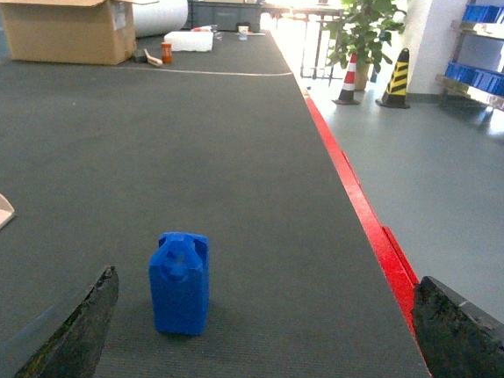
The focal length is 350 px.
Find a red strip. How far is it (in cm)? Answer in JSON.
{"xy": [401, 278], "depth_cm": 40.4}
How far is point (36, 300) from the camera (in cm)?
35.5
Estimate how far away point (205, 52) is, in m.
1.862
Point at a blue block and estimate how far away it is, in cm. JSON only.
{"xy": [179, 266], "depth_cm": 29.1}
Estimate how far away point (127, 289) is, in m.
0.369
